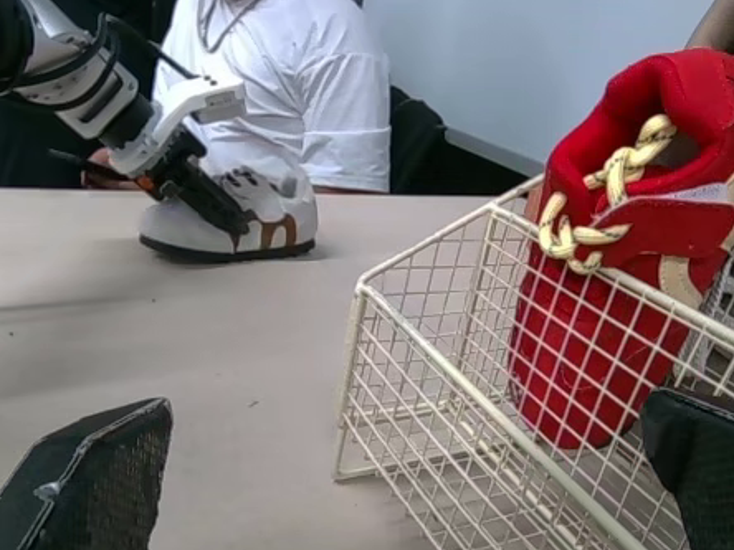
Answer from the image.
To bring the white shoe at (281, 210) to the red shoe at (594, 347), is the motion to the right or to the left in the image? Answer: right
Pick the red shoe at (594, 347) as your reference: is the white shirt at (308, 58) to the left or to the right in the frame? Answer: left
Toward the white shirt at (308, 58), does the red shoe at (594, 347) need to move up or down in the image? Answer: up
As seen in the frame, should the white shoe at (281, 210) be carried up or down to reach the white shirt at (308, 58)? Answer: up
Is the width of the red shoe at (594, 347) shorter than 1 inch? Reply YES or NO. Answer: NO
